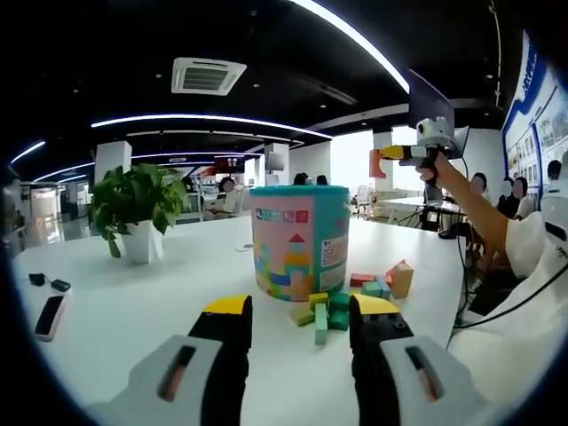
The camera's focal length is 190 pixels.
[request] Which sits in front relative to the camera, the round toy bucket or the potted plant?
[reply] the round toy bucket
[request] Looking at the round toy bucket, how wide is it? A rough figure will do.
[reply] approximately 17 cm
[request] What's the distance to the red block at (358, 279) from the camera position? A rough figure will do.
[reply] approximately 36 cm
